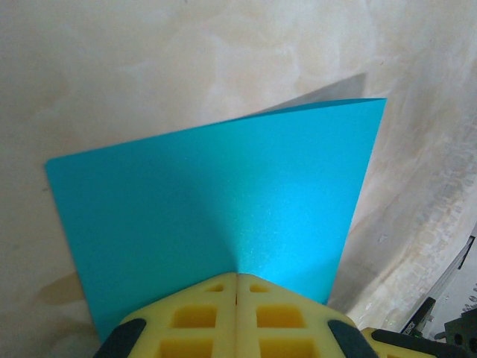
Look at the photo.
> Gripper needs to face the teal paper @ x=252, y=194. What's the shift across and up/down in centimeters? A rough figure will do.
0 centimetres to the right, then 3 centimetres up.
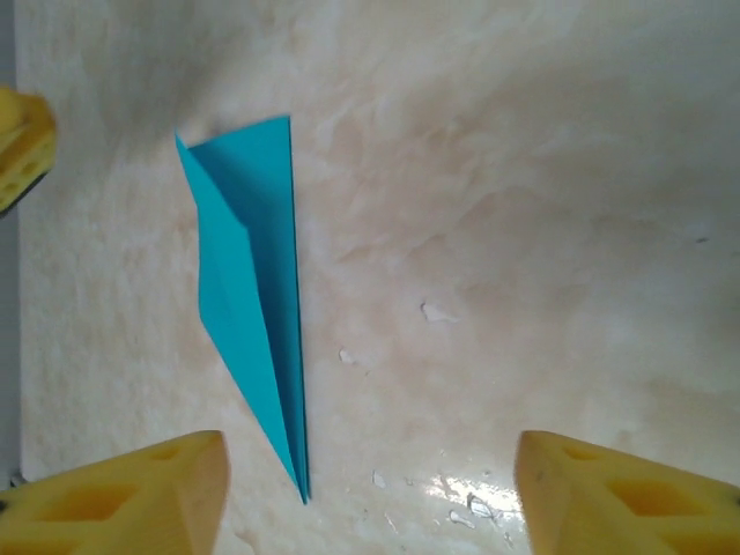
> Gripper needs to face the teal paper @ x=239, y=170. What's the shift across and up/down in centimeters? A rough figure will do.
7 centimetres to the left, then 2 centimetres up.
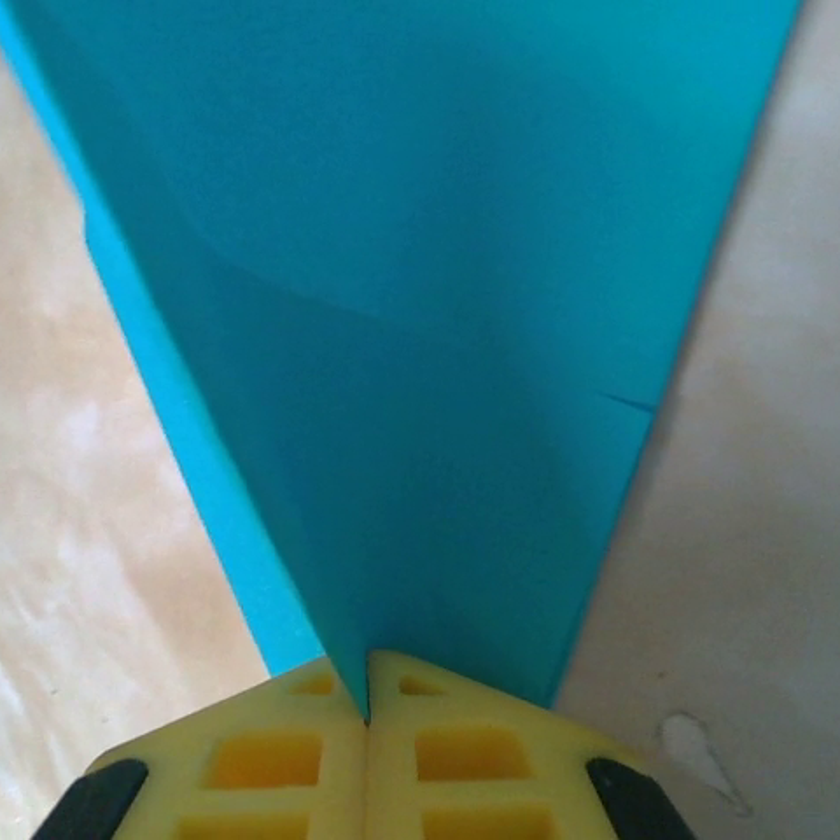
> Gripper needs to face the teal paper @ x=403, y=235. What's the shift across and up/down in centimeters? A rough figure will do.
0 centimetres to the right, then 6 centimetres up.
